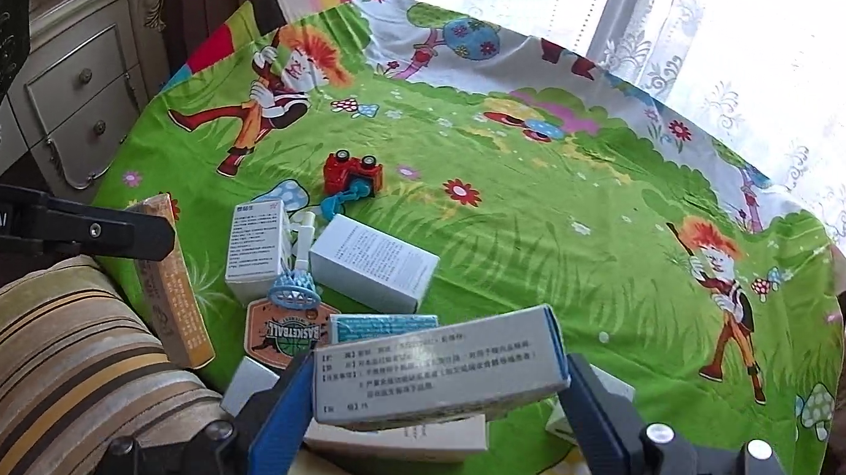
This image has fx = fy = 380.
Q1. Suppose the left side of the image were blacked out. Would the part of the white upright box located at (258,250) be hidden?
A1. Yes

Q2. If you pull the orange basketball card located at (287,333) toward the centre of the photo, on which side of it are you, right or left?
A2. Right

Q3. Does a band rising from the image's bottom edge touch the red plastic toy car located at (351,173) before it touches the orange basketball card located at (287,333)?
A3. No

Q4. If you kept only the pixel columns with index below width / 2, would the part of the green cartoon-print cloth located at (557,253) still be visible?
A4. No

